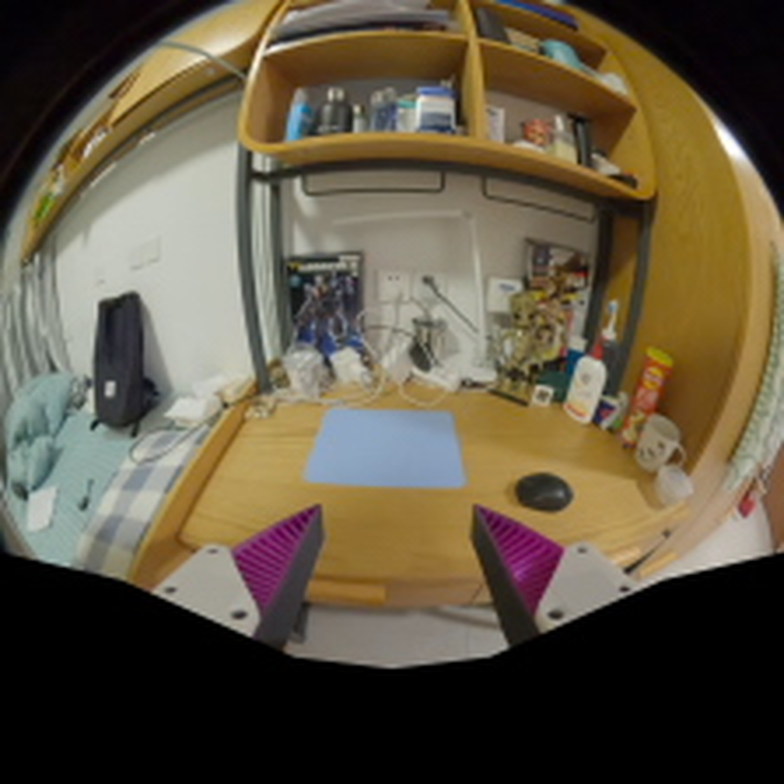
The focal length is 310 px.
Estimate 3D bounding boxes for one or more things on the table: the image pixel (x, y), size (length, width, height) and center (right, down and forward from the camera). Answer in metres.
- black computer mouse: [544, 491]; [0.094, 0.055, 0.035]; [0.236, 0.158, 0.417] m

